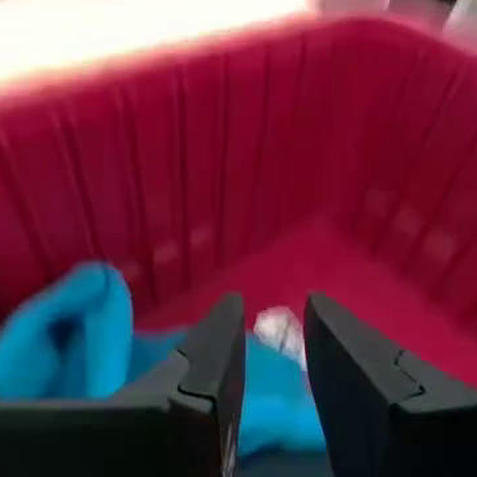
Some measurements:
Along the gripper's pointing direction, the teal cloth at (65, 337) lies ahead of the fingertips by 114 millimetres.
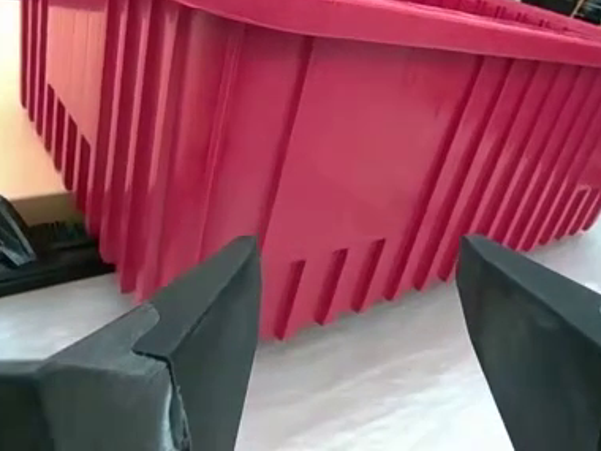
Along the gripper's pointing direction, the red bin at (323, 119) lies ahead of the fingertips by 126 millimetres.
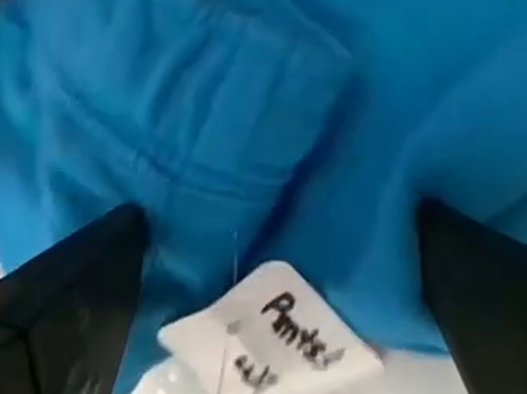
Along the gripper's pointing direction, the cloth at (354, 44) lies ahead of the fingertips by 25 millimetres.
